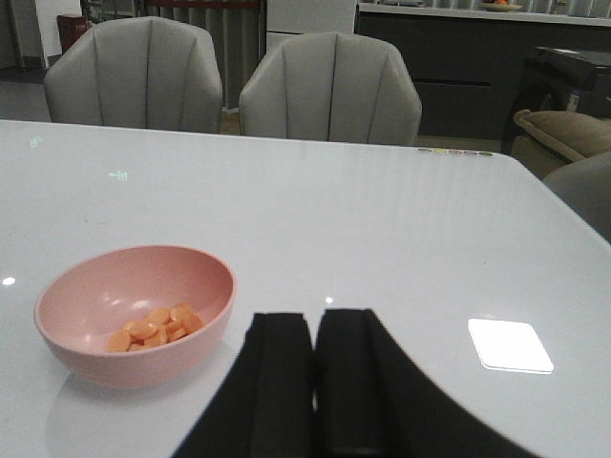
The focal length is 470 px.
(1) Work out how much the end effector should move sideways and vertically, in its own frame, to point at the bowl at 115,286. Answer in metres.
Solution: Shift 0.152 m left and 0.111 m down.
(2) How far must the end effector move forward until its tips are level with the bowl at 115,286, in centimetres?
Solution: 23.1 cm or so.
